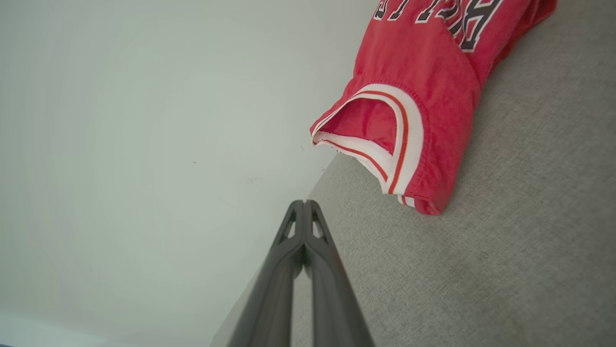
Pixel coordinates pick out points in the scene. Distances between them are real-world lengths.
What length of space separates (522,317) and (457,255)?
48 millimetres

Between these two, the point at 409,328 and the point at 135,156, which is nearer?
the point at 409,328

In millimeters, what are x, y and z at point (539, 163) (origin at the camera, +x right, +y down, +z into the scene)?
(143, -18, 140)

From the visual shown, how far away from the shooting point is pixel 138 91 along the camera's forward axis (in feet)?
1.900

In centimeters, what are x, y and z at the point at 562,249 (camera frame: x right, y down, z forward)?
(13.0, 2.9, 11.4)

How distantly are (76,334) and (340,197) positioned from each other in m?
1.363

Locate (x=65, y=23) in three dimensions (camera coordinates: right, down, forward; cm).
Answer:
(-53.0, -37.2, 48.5)

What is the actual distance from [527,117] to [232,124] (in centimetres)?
59.7

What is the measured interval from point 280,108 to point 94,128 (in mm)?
498

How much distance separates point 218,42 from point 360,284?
23.42 inches

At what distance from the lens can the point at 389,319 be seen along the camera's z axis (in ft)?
0.596

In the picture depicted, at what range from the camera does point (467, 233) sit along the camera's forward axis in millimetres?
159

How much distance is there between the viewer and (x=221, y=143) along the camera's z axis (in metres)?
0.646

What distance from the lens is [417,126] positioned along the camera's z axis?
0.176 m

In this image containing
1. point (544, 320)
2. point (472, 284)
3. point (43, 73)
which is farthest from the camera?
point (43, 73)

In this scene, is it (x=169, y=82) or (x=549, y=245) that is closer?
(x=549, y=245)

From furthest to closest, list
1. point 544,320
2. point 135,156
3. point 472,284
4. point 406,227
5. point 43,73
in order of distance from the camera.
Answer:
1. point 135,156
2. point 43,73
3. point 406,227
4. point 472,284
5. point 544,320

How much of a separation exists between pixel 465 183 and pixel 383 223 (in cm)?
8.1

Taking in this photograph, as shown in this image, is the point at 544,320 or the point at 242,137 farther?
the point at 242,137

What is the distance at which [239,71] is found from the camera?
0.570 metres

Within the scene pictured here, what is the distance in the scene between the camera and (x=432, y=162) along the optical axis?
16.5 centimetres

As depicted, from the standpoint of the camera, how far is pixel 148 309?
925 millimetres

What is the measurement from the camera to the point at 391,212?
22.8cm
